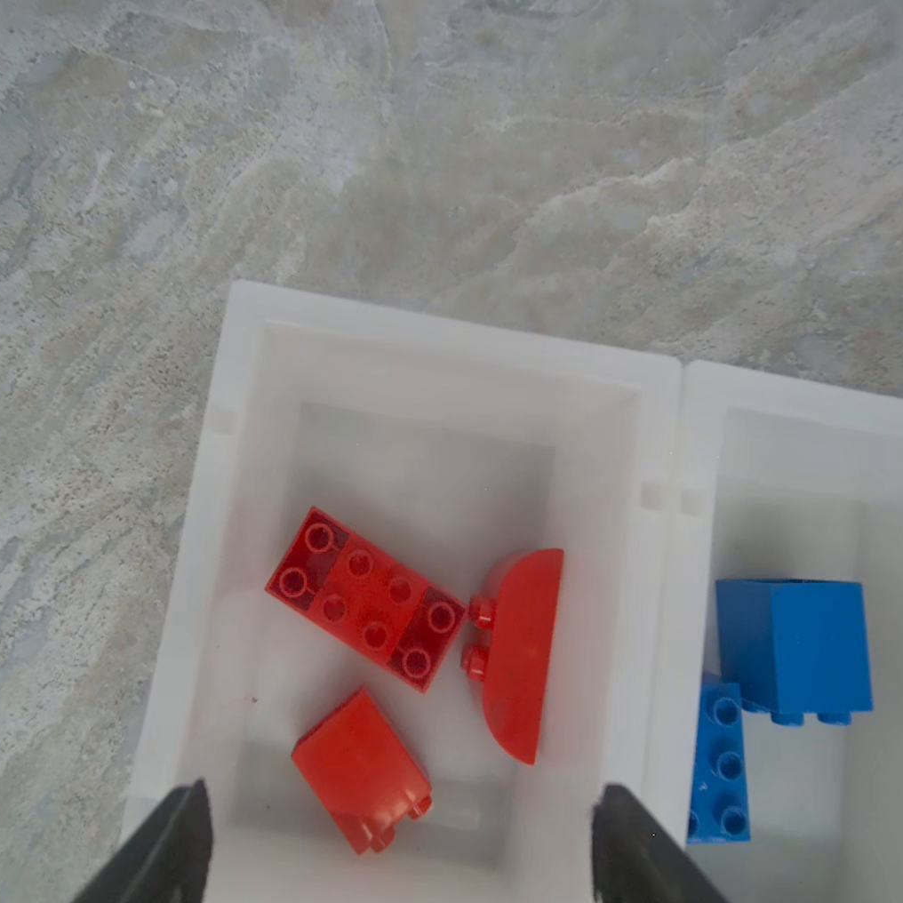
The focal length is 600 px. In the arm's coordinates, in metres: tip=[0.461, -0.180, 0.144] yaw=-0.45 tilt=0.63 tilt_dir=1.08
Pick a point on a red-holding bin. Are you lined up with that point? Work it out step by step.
Red-holding bin: at (427, 325)
Spot straight below the gripper: (385, 685)
Gap right in the image ≈ 0.010 m
Gap up in the image ≈ 0.096 m
Image right, in the arm's axes = (cos(yaw), sin(yaw)) = (cos(-0.45), sin(-0.45)) = (0.900, -0.435)
Image up, in the arm's axes = (-sin(yaw), cos(yaw)) = (0.435, 0.900)
Move = gap right × image right + gap up × image up = 0.010 × (0.900, -0.435) + 0.096 × (0.435, 0.900) = (0.051, 0.082) m
New position = tip + move = (0.461, -0.180) + (0.051, 0.082) = (0.512, -0.098) m
Length of the move = √(0.051² + 0.082²) = 0.097 m
Lined up (within 0.02 m)? 0.097 ≥ 0.02, so no
